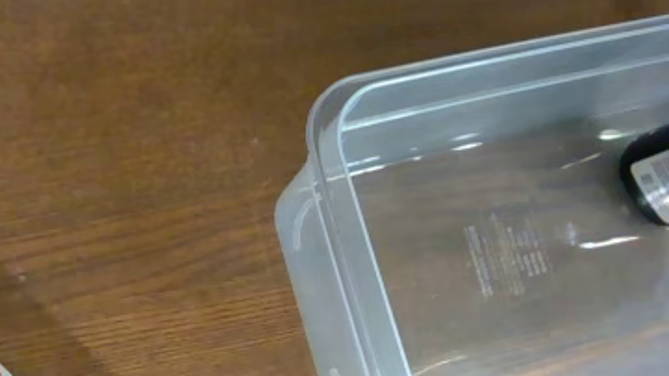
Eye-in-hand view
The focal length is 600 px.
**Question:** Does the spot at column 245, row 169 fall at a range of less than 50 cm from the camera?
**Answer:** Yes

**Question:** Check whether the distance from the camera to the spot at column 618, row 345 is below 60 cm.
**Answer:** Yes

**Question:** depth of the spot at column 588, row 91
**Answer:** 29.1 cm

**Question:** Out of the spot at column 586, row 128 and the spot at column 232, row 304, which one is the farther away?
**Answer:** The spot at column 586, row 128

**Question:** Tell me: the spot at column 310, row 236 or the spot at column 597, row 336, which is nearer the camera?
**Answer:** The spot at column 310, row 236

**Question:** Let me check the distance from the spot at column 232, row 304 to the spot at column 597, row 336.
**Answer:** 18.5 cm

